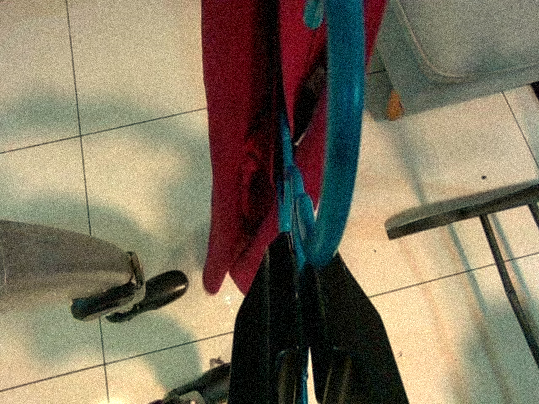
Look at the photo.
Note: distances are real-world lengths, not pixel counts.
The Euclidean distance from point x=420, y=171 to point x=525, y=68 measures 0.319 m.
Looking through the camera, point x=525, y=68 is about 0.609 m away.
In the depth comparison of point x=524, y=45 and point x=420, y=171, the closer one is point x=524, y=45.
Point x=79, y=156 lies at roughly 0.893 m from the camera.
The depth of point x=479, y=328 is 0.782 m.
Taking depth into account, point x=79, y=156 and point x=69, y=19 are 0.444 m apart.
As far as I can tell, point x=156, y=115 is 0.920 m from the camera.
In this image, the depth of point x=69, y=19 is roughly 1.007 m.
